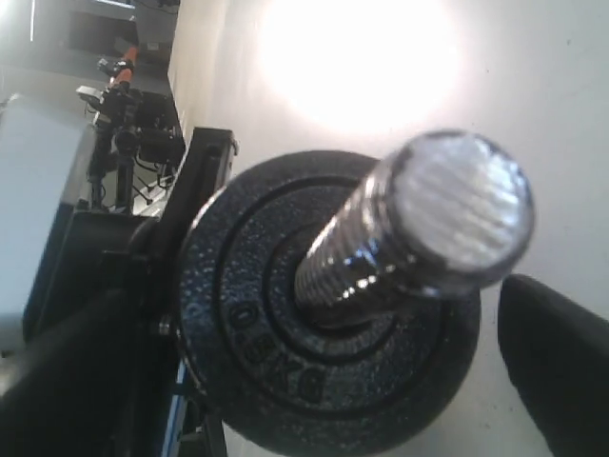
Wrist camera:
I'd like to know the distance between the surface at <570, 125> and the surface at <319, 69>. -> 24.8 centimetres.
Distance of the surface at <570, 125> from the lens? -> 15.4 centimetres.
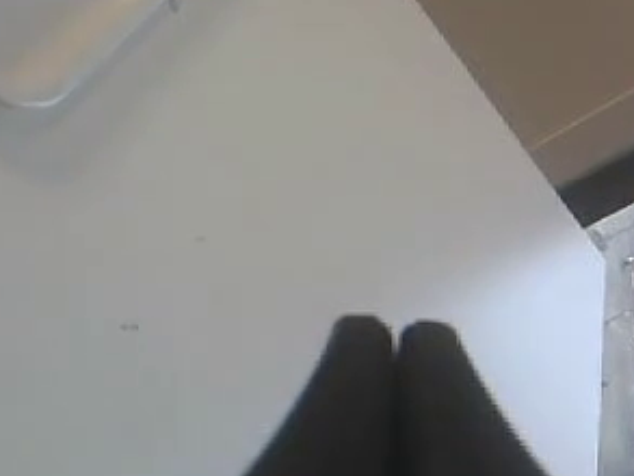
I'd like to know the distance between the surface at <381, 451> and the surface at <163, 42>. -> 36.9 centimetres.
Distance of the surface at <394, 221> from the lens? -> 51.8 centimetres.
